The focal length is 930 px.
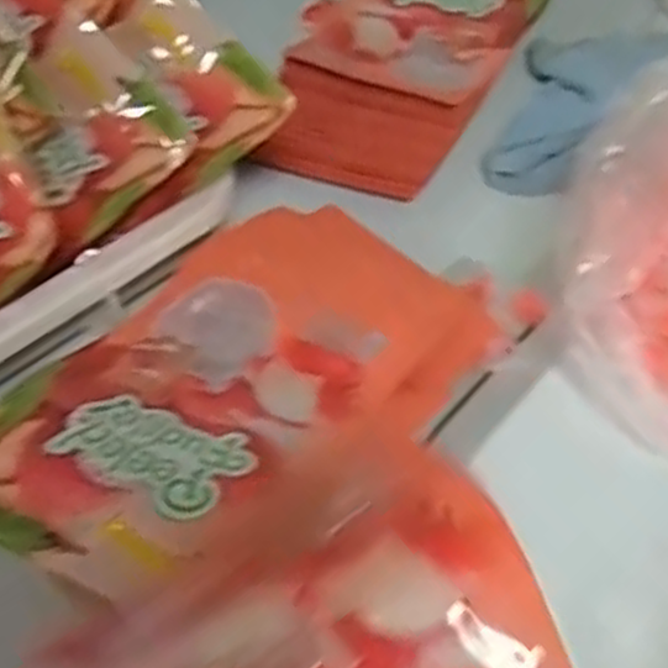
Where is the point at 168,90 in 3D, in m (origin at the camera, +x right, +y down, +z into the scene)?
(-0.103, -0.154, 0.601)

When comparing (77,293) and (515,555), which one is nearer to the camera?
(515,555)

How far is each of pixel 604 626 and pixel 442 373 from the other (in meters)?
0.170

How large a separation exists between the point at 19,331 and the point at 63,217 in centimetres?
7.2

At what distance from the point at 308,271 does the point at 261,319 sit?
0.046m

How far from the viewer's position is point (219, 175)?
0.575 meters

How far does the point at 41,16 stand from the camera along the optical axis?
63.8 centimetres

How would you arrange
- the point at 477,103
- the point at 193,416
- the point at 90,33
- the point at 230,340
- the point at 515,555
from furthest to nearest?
the point at 477,103, the point at 90,33, the point at 230,340, the point at 193,416, the point at 515,555

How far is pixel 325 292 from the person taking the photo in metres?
0.566

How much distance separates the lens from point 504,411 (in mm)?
531

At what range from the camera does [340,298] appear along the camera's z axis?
0.562 metres

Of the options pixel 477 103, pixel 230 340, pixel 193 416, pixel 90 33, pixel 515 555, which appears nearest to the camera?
pixel 515 555

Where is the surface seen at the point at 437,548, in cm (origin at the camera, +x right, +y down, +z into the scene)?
(3.4, 7.0, 29.8)

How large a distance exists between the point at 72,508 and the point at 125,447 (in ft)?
0.125

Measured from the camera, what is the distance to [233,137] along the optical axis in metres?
0.566

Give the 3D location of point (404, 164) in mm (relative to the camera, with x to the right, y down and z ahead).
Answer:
(52, -123, 670)

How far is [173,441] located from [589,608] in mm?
225

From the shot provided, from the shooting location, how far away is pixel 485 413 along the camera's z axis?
1.742 feet

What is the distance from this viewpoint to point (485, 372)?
1.794ft

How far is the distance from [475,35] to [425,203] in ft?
0.580

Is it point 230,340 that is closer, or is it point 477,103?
point 230,340

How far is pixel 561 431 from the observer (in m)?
0.495

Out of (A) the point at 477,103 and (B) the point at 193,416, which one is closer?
(B) the point at 193,416
